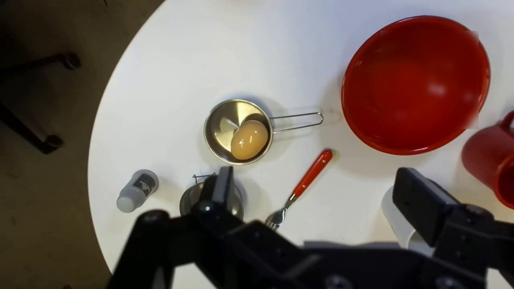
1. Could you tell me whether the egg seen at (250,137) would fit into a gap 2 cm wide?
no
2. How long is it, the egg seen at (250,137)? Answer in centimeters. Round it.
6
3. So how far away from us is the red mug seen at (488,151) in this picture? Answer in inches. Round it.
14
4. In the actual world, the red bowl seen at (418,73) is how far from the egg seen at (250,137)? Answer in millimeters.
235
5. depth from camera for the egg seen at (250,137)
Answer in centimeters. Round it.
41
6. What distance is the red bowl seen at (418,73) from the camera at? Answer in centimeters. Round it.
38
